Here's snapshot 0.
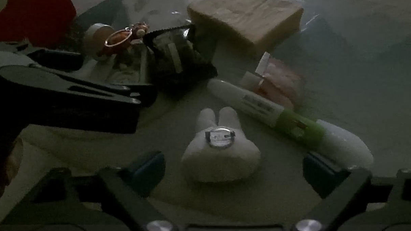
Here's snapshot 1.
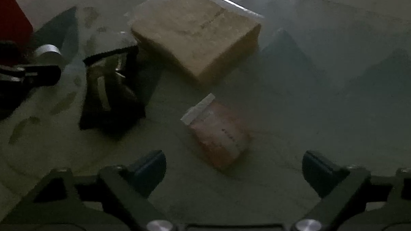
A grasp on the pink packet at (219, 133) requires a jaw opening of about 2.9 centimeters.
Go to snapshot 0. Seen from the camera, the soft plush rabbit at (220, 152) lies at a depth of 15.8 centimeters.
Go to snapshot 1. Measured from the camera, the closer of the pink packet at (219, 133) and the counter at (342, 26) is the pink packet.
